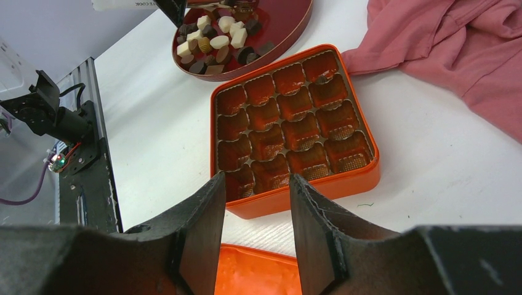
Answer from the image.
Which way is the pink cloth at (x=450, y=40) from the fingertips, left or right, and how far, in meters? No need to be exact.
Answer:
right: 0.23 m
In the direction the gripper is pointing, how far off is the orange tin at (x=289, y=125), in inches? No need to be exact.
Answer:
6 in
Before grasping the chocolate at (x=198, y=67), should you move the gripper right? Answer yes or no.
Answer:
no
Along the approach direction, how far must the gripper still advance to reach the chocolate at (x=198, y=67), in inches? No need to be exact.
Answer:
13 in
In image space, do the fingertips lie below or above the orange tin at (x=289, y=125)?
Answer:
below
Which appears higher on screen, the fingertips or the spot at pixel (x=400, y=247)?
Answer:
the fingertips
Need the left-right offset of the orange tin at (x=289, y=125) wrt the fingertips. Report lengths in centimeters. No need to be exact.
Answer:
right: 4 cm
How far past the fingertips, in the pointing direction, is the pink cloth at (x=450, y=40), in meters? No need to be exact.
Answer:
0.22 m
